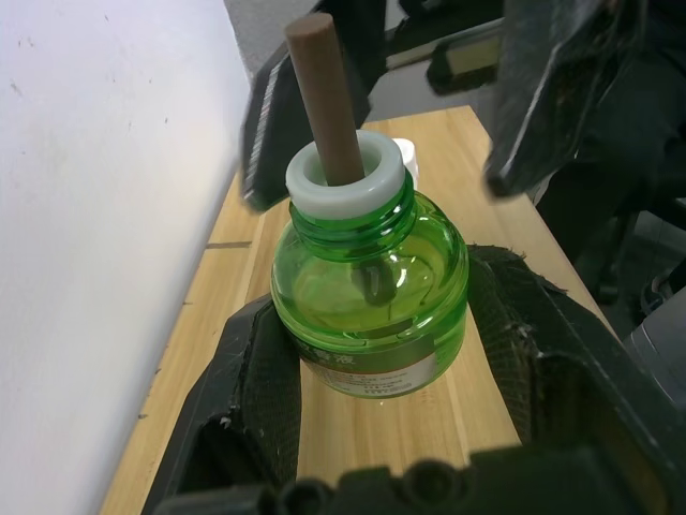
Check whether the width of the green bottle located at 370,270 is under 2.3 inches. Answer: Yes
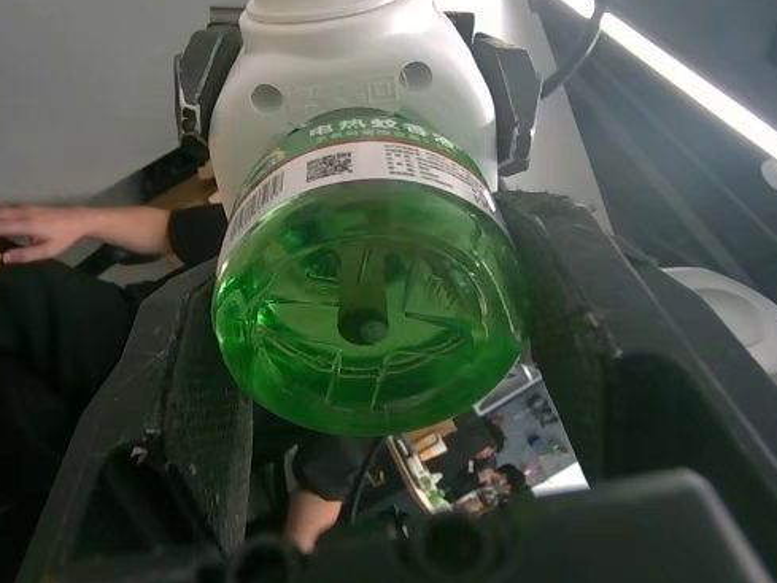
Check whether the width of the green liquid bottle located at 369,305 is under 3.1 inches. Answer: Yes
